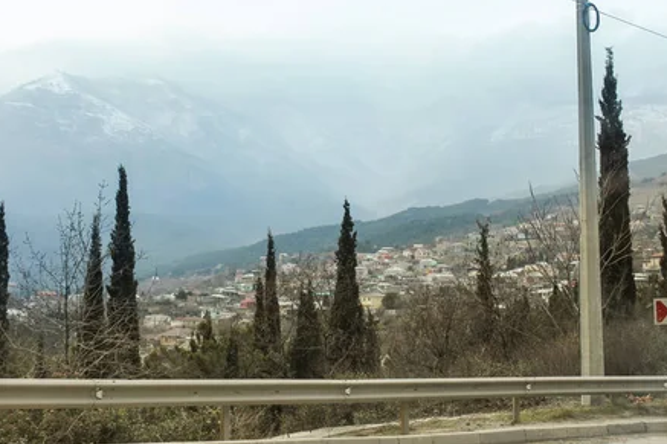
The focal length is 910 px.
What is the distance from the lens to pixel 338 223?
77407 mm

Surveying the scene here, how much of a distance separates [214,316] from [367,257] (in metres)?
21.7

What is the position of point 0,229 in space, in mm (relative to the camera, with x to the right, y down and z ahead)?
(-22987, 528, 62537)

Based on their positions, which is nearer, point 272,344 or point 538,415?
point 538,415

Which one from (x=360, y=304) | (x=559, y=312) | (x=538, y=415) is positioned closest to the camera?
(x=538, y=415)

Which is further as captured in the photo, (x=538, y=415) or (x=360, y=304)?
(x=360, y=304)

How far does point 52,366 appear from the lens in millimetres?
16640

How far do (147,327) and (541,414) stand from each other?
85.9 ft

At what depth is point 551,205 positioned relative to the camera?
123 feet

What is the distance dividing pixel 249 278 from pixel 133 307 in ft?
138

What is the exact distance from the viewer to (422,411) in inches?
796

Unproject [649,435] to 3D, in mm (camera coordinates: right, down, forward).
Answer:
(5361, 3628, 15514)

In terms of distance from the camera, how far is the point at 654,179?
4785 cm

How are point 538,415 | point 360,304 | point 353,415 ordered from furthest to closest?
point 360,304 > point 353,415 > point 538,415

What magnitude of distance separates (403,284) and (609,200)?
17.9 meters

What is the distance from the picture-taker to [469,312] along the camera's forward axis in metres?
36.0

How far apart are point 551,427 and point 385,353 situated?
2281cm

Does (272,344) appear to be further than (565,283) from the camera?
Yes

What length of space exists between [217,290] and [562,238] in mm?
40123

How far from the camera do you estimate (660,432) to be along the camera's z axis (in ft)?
52.5

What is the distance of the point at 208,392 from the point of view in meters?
11.0

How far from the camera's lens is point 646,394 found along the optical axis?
19085mm

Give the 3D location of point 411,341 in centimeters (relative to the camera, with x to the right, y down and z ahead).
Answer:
(293, 448, 3427)
